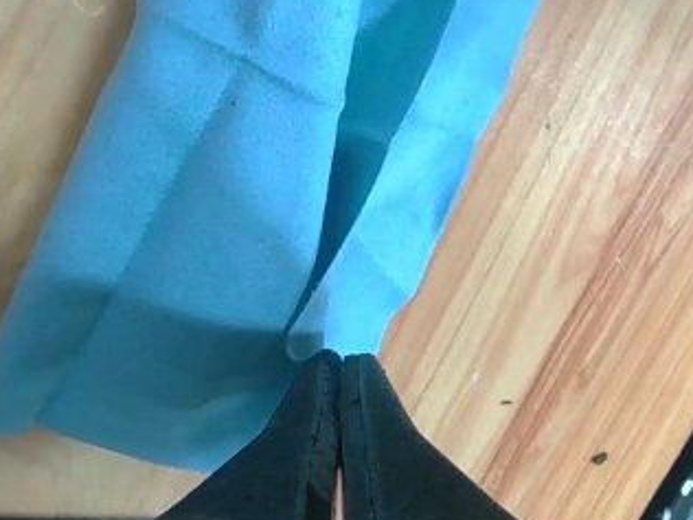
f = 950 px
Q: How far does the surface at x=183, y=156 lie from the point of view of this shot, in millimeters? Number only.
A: 126
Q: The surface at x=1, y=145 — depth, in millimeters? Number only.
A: 119
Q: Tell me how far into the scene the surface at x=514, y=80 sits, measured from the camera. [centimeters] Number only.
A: 16.0
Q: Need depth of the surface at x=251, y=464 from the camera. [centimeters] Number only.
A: 9.5
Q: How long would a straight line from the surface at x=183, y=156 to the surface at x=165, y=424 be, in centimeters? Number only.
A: 4.2
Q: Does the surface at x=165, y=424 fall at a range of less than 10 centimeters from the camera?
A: No
